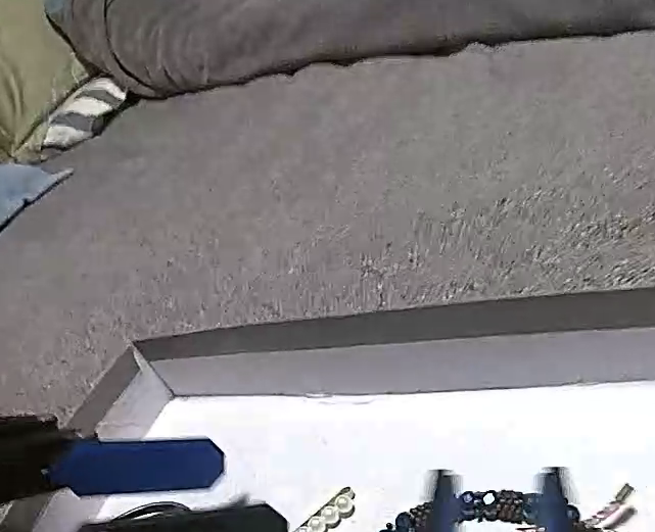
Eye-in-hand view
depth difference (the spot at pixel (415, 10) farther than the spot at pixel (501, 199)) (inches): 13.4
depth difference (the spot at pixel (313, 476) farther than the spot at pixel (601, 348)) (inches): 1.4
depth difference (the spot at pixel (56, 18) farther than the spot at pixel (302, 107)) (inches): 20.7
